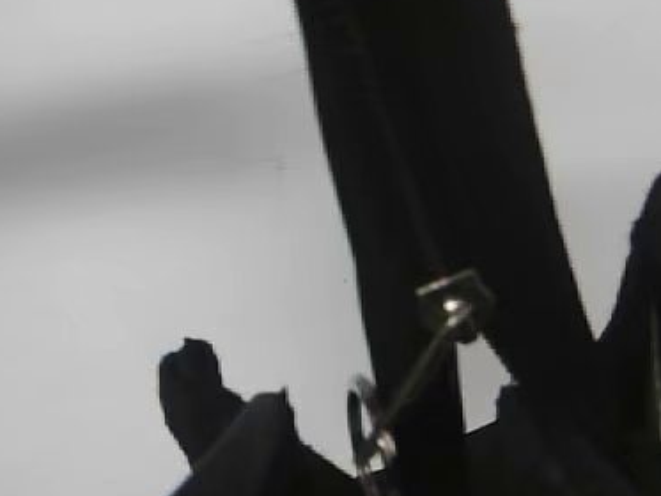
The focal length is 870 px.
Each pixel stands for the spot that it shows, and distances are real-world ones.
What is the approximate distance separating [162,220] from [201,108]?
0.067 metres

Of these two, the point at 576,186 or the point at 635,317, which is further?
the point at 576,186

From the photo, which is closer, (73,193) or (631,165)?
(631,165)

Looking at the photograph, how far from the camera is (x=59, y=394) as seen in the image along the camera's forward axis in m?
0.387

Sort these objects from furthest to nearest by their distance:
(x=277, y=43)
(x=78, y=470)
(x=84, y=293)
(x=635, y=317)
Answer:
1. (x=277, y=43)
2. (x=84, y=293)
3. (x=78, y=470)
4. (x=635, y=317)

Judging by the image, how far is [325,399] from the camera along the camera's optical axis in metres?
0.358

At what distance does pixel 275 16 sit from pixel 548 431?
405 millimetres

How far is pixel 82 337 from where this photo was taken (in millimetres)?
399

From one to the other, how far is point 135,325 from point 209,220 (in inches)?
2.36

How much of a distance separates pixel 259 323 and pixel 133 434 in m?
0.069

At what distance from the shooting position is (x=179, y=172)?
1.429 feet

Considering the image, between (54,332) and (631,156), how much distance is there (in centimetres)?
27.2

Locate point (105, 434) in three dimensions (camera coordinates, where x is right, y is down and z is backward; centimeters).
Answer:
(-9.4, 7.8, -37.2)

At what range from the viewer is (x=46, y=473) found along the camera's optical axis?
1.210 feet

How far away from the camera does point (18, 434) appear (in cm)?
38.1

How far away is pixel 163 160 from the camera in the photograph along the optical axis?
442 millimetres

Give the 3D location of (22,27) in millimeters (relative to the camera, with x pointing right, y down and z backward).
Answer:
(-171, -123, -512)

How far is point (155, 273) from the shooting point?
1.339ft

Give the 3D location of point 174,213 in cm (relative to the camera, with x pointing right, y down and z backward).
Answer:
(-7.4, -1.6, -42.4)

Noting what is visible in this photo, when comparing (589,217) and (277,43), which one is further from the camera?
(277,43)

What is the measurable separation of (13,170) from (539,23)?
0.275 m

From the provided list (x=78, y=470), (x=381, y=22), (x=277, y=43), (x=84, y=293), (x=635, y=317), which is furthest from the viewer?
(x=277, y=43)

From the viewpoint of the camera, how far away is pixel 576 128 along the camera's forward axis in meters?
0.398
